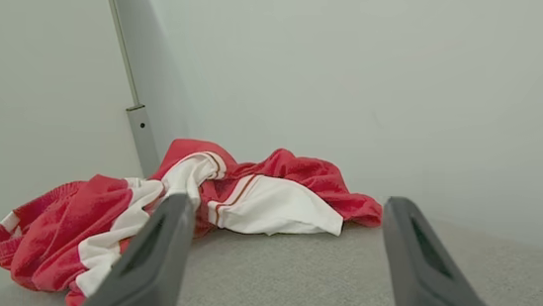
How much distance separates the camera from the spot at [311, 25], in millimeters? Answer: Around 799 mm.
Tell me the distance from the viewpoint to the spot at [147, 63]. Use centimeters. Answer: Around 126.7 cm.
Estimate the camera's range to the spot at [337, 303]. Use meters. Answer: Around 0.334 m.
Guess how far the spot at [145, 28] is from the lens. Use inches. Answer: Around 47.7 in.
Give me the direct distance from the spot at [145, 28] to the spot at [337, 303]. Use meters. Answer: Around 1.031 m.
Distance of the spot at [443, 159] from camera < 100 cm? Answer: Yes.
